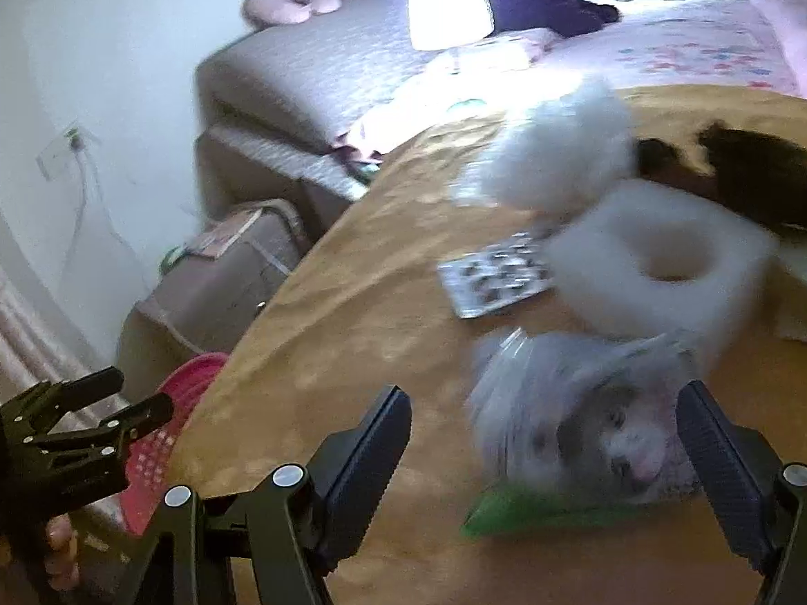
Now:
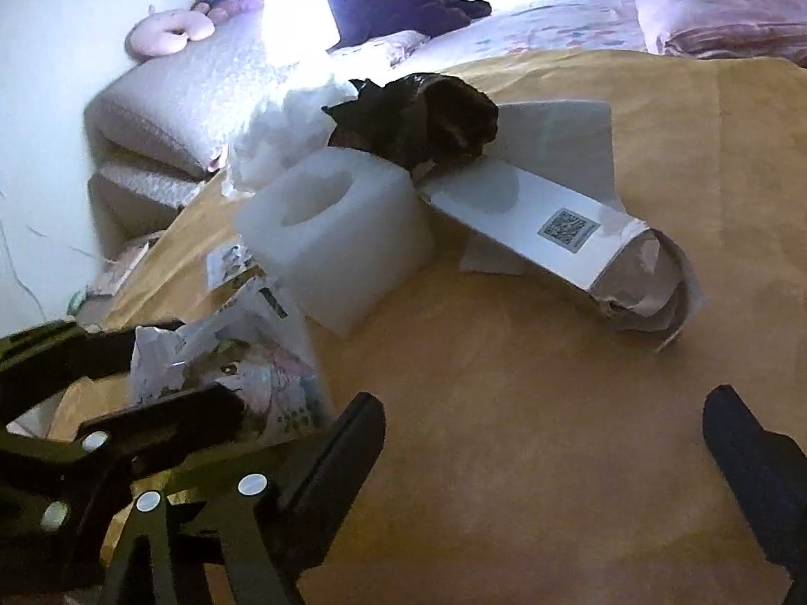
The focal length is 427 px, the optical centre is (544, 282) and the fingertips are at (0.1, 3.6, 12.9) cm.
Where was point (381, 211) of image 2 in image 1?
[759, 278]
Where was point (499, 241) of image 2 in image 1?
out of view
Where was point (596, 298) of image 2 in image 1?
out of view
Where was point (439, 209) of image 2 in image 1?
[803, 282]
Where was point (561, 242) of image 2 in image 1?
out of view
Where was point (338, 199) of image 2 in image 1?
[717, 258]
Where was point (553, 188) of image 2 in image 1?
out of view
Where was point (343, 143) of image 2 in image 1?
[668, 181]
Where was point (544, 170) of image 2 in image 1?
out of view
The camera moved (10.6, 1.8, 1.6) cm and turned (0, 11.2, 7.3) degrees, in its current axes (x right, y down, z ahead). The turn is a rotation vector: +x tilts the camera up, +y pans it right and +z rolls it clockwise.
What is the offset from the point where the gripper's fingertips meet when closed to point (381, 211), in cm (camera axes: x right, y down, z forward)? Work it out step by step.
Match in image 1: (759, 278)
Lens distortion: too large to triangulate
Estimated depth ~ 14.4 cm
Right of the camera ~ -5.9 cm
Down from the camera ~ -2.6 cm
Offset = (right, down, depth) - fingertips = (-5.9, -2.6, 14.4) - (0.1, 3.6, 12.9) = (-6.0, -6.2, 1.5) cm
If I closed now, would that point be between the fingertips? no
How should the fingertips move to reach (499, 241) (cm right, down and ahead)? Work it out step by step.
Match in image 1: out of view, so can't triangulate
Estimated depth ~ 13.0 cm
Right of the camera = (x - centre x) * depth / focal length = (499 - 544) * 13.0 / 427 = -1.4 cm
Down from the camera = (y - centre y) * depth / focal length = (241 - 282) * 13.0 / 427 = -1.2 cm
Offset = (right, down, depth) - fingertips = (-1.4, -1.2, 13.0) - (0.1, 3.6, 12.9) = (-1.5, -4.8, 0.1) cm
If I closed now, would that point be between the fingertips? no
